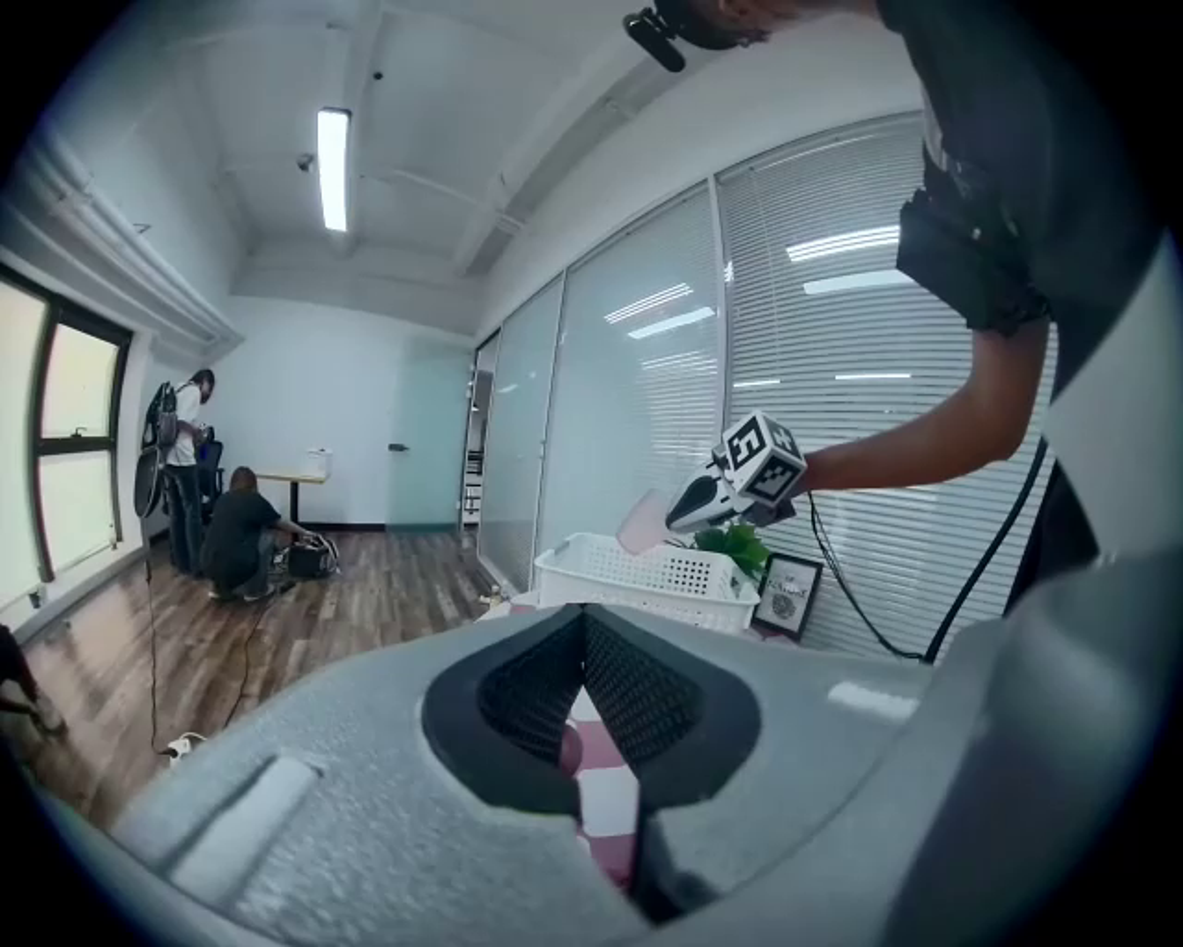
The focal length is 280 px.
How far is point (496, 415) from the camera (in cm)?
243.0
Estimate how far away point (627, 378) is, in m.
1.211
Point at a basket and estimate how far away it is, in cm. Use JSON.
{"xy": [649, 570], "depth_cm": 61.0}
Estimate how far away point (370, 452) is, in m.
2.665
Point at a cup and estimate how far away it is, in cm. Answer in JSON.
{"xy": [646, 524], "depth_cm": 41.9}
